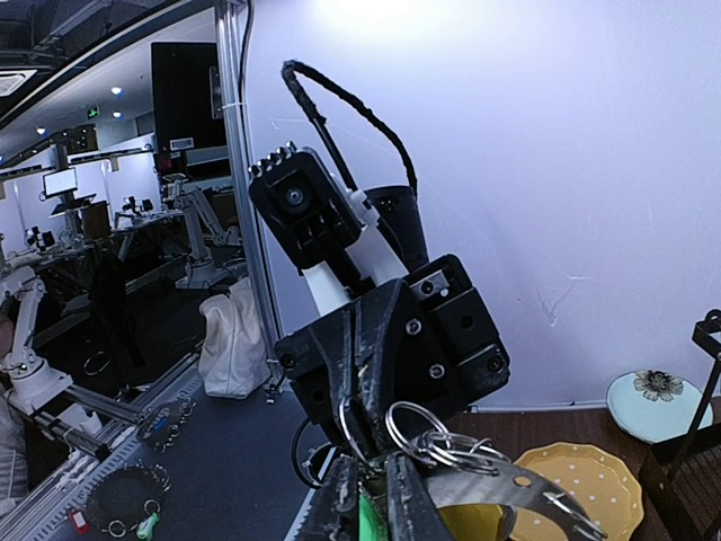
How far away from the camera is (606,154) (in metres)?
0.48

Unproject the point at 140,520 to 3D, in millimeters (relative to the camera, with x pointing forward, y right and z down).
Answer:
(389, -315, 353)

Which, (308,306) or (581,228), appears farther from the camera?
(308,306)

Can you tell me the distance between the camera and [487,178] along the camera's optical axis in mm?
541

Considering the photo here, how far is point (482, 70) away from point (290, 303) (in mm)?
511

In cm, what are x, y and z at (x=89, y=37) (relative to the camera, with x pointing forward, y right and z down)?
(285.5, -297.0, -246.8)

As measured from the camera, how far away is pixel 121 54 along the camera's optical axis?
125.53 inches

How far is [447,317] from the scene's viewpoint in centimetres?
17.0

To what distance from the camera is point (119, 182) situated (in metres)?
3.30

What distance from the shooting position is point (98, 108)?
353.1 centimetres

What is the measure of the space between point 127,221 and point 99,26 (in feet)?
7.19

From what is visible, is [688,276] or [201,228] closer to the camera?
[688,276]

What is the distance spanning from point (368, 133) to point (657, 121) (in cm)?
45.6

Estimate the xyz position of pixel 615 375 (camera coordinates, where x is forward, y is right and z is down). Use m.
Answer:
(0.572, 0.453, 0.197)

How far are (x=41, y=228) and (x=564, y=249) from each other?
148.68 inches

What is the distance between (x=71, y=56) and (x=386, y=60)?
4638 millimetres

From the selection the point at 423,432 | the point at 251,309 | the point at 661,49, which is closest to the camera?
the point at 423,432

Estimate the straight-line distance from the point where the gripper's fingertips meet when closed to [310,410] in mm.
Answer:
94

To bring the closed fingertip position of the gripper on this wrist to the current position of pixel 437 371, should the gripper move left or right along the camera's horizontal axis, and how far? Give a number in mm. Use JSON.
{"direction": "right", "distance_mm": 28}

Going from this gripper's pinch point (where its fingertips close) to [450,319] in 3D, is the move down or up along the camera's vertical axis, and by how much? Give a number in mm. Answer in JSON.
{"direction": "up", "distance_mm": 31}

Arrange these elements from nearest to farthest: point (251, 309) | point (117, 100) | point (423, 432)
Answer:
point (423, 432), point (251, 309), point (117, 100)

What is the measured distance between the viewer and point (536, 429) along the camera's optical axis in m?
0.52

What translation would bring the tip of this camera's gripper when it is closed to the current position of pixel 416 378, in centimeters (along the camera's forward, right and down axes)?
(5.9, 1.9, -1.0)

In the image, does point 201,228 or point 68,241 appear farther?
point 68,241

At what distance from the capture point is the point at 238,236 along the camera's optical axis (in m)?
1.19

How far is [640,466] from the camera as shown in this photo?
39.2 cm

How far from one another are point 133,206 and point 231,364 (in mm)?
3637
